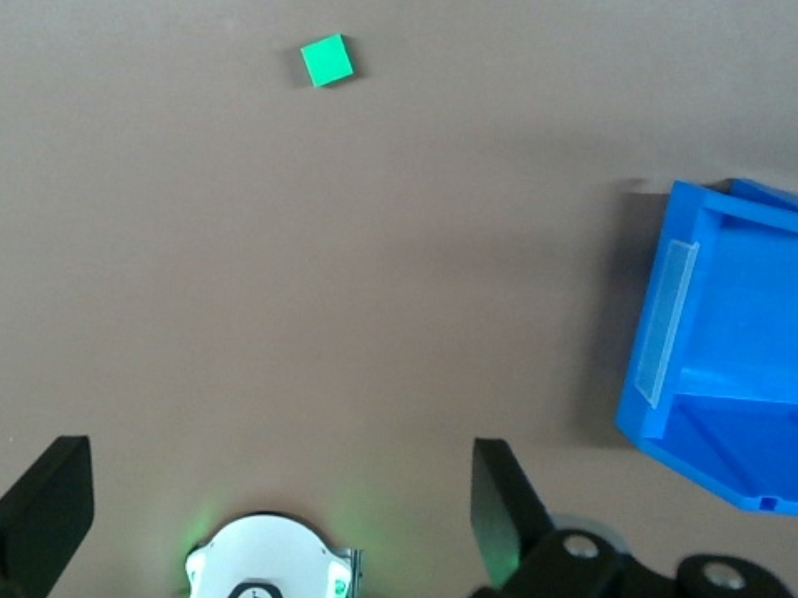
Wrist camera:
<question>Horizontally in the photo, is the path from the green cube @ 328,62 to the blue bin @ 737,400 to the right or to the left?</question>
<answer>right</answer>
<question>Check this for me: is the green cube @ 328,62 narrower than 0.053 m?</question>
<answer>yes</answer>
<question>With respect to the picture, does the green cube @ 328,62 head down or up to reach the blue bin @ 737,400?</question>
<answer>down</answer>
